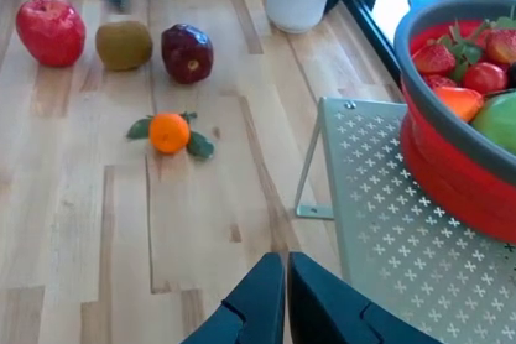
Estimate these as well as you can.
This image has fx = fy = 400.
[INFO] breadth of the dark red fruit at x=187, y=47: 6.3 cm
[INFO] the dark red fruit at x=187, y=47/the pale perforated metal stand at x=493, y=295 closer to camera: the pale perforated metal stand
